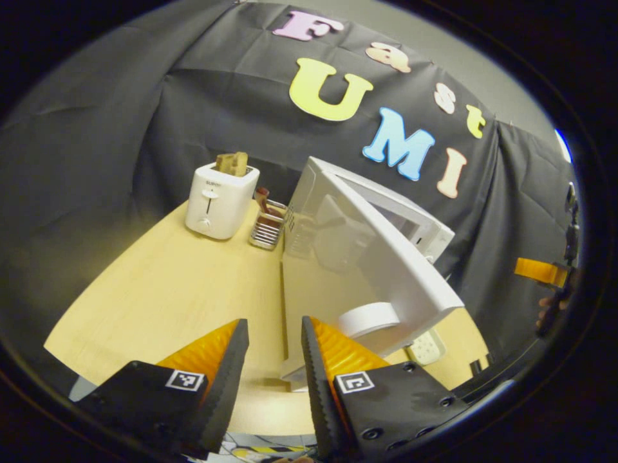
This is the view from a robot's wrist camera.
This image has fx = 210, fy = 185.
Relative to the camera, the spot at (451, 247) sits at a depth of 113.8 centimetres.
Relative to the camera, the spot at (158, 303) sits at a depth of 23.3 centimetres.
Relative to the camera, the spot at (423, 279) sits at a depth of 12.4 centimetres.
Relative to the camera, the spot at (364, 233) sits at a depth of 20.7 centimetres.
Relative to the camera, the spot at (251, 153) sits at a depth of 72.6 centimetres.
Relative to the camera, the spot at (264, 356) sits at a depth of 24.6 centimetres.
